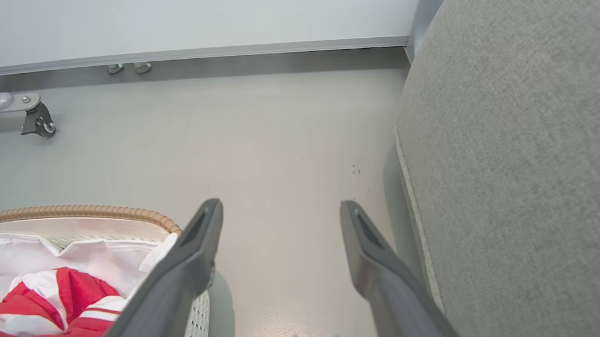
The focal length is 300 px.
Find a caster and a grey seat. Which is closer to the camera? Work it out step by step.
Caster: at (39, 124), depth ≈ 55.3 cm
Grey seat: at (525, 118), depth ≈ 15.9 cm
Compare the depths: 15.9 < 55.3
Answer: grey seat
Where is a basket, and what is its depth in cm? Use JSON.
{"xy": [66, 224], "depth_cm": 31.7}
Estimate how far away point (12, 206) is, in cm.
50.5
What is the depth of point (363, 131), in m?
0.52
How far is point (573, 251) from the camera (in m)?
0.13
